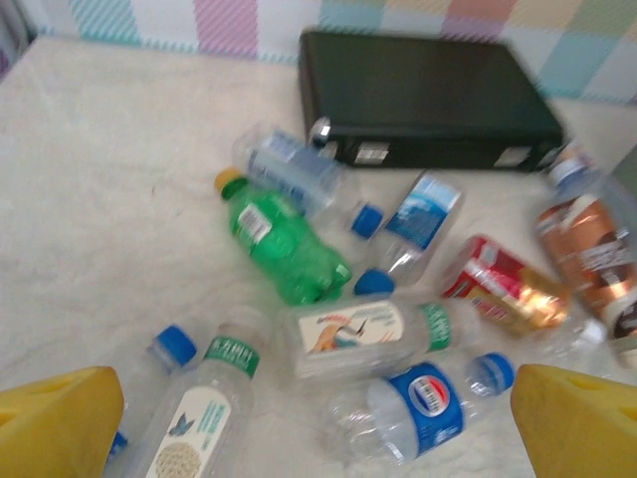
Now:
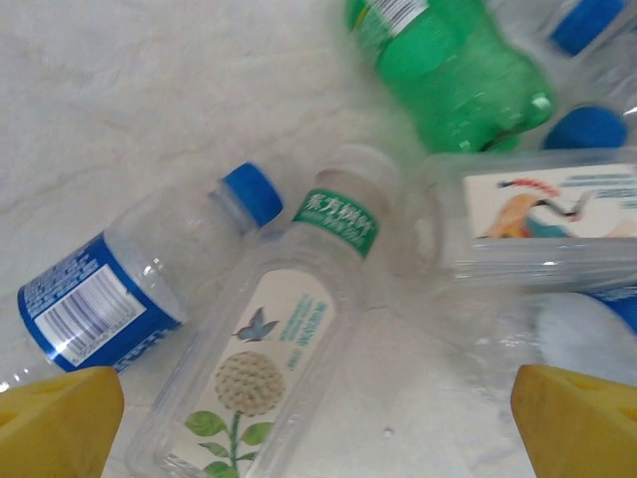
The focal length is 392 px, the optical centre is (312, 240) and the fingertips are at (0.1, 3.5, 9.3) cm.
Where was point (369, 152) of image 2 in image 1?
[249, 309]
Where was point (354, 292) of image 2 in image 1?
[242, 396]
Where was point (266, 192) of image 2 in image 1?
[185, 343]
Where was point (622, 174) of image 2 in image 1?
[382, 306]
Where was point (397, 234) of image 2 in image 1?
[274, 360]
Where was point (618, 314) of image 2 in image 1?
[396, 387]
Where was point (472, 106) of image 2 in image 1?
[302, 277]
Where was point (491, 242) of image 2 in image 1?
[316, 354]
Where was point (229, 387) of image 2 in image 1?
[164, 468]
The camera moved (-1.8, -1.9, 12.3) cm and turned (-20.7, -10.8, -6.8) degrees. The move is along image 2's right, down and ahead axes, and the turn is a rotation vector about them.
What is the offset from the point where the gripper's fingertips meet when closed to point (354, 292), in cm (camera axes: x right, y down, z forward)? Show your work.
Match in image 1: (242, 396)
Lens distortion: small
Without the rotation = (242, 396) rotated by (20.7, 10.8, 6.8) degrees = (311, 241)
Disparity in y = 241 - 292 = -51 px
Pixels from centre = 241 - 240 = 1 px
Depth = (focal length × move down - pixels from centre × move ahead) / disparity = (392 × (-1.9) - 1 × 12.3) / (-51) = (-744.8 - 12.3) / (-51) = -757.1 / (-51) = 14.8 cm
Right of the camera = (x - centre x) × depth / focal length = (354 - 312) × 14.8 / 392 = 1.6 cm
Down from the camera = (y - centre y) × depth / focal length = (292 - 240) × 14.8 / 392 = 2.0 cm
Offset = (right, down, depth) - fingertips = (1.6, 2.0, 14.8) - (0.1, 3.5, 9.3) = (1.5, -1.5, 5.5) cm
Between the fingers? no
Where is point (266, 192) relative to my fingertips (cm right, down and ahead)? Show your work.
Match in image 1: (185, 343)
Lens distortion: small
Without the rotation = (185, 343) rotated by (20.7, 10.8, 6.8) degrees = (263, 187)
Disparity in y = 187 - 192 = -5 px, too small to triangulate
Depth by eye ≈ 18.2 cm
Right of the camera = (x - centre x) × depth / focal length = (266 - 312) × 18.2 / 392 = -2.1 cm
Down from the camera = (y - centre y) × depth / focal length = (192 - 240) × 18.2 / 392 = -2.2 cm
Offset = (right, down, depth) - fingertips = (-2.1, -2.2, 18.2) - (0.1, 3.5, 9.3) = (-2.2, -5.7, 8.9) cm
Between the fingers? no
